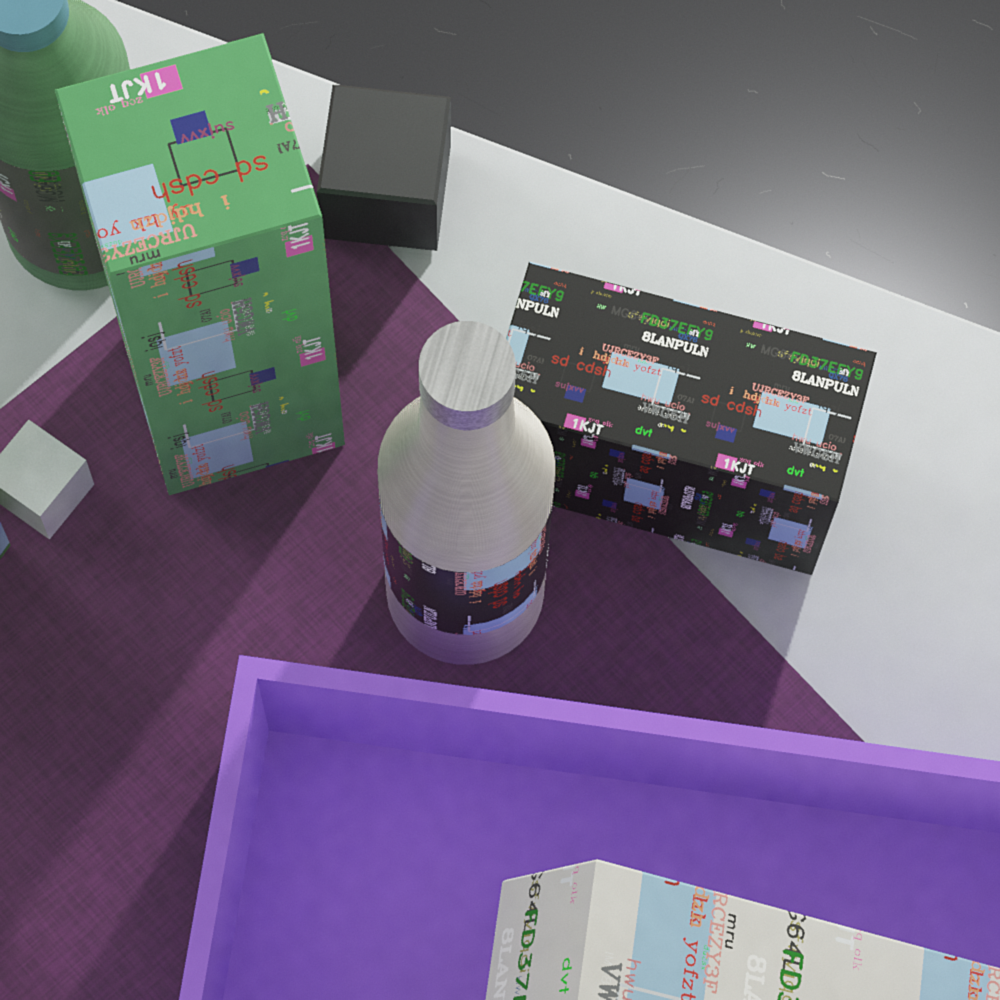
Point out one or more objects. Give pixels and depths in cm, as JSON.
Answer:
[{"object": "bottle", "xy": [466, 502], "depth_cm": 99.9}, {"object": "box", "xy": [211, 258], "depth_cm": 98.0}]

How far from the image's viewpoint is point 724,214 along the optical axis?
1.95m

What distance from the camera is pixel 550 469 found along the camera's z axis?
1024 mm

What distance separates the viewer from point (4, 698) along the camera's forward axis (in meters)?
1.14

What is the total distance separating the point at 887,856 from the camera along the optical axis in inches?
44.29

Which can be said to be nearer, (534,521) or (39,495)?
(534,521)

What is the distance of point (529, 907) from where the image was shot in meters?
1.01

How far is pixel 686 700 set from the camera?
1.15 m

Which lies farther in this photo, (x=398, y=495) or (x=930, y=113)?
(x=930, y=113)

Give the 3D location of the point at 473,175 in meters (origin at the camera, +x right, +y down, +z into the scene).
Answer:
(-0.011, -0.130, 1.218)

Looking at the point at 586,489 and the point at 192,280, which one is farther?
the point at 586,489

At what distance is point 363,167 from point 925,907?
350 millimetres

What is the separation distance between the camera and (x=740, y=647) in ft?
3.79

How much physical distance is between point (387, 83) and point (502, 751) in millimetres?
930

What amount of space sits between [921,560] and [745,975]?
0.748 ft

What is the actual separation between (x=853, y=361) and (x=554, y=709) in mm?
167

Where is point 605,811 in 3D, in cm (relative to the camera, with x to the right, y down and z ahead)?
(3.9, 11.5, 112.9)

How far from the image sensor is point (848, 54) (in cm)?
198.3
